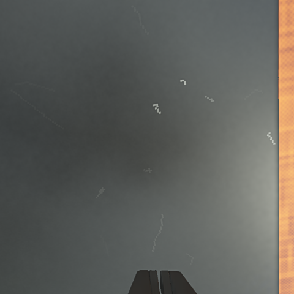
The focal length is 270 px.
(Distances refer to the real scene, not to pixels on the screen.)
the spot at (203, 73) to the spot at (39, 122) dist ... 0.055 m.
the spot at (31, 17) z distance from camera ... 0.077 m.
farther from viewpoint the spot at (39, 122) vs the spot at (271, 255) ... The spot at (271, 255).
